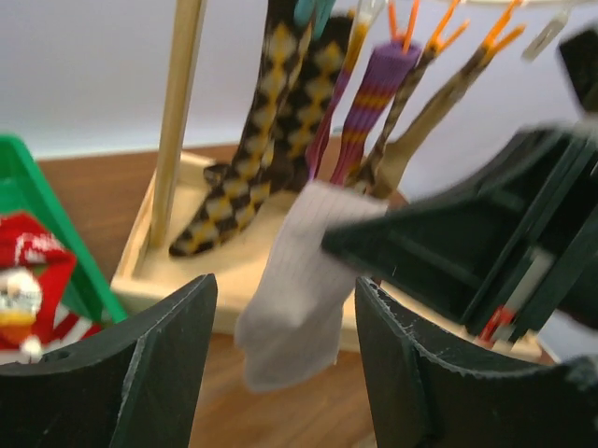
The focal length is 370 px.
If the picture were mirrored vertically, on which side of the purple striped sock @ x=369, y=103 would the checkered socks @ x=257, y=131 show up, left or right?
left

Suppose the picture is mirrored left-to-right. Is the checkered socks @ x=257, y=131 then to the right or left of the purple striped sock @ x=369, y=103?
right

